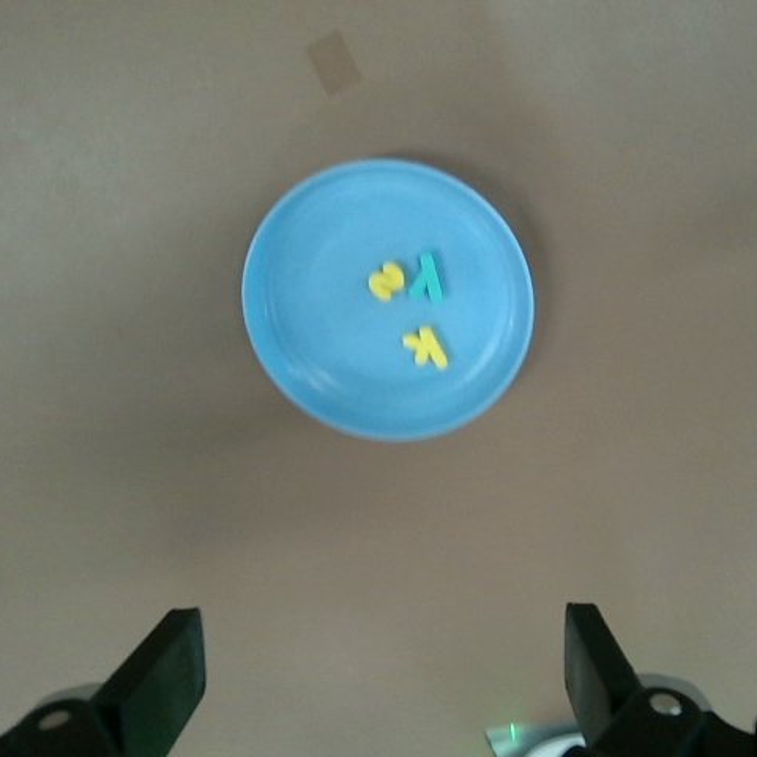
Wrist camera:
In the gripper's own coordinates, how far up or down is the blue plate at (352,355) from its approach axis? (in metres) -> 0.059 metres up
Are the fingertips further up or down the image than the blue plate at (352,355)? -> down
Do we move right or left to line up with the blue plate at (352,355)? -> left
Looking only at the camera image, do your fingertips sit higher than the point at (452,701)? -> yes
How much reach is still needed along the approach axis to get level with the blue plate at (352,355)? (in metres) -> about 0.291 metres
